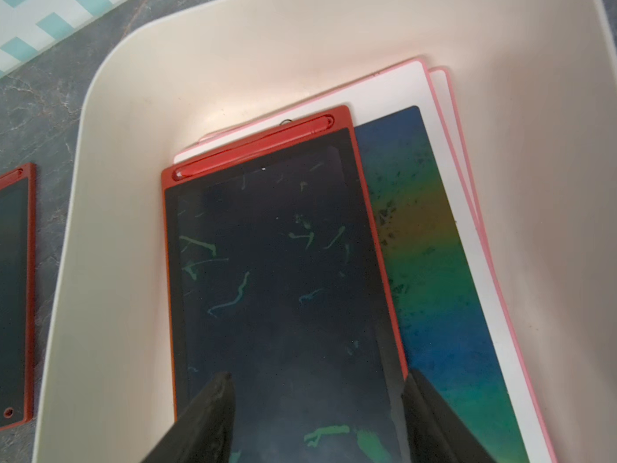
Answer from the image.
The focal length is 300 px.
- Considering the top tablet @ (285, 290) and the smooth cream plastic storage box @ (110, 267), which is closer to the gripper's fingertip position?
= top tablet
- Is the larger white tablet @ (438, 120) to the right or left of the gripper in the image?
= right
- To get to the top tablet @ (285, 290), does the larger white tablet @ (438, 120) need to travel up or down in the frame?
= down
